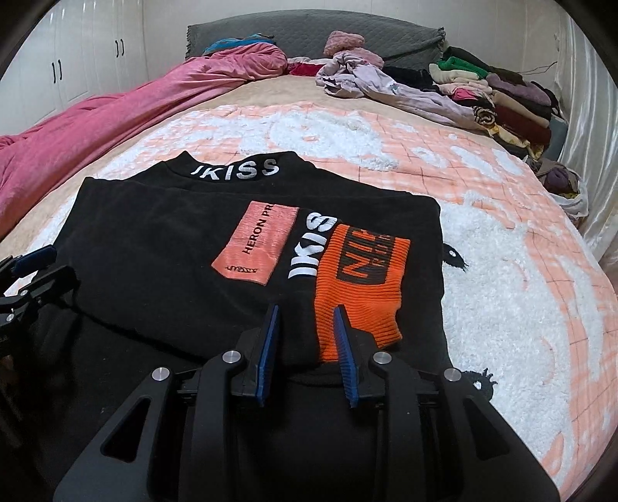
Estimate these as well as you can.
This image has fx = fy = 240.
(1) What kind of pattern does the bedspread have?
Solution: It has an orange grid of lines with fluffy-looking white patches.
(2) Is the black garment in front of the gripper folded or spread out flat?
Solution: It's folded into a rough rectangle.
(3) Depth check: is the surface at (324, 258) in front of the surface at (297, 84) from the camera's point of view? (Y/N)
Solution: Y
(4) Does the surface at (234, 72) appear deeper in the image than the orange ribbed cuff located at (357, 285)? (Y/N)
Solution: Y
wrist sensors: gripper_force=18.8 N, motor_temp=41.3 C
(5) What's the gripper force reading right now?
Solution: The gripper force reads 18.8 N.
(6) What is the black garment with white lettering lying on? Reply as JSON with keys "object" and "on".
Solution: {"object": "black garment", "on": "bed"}
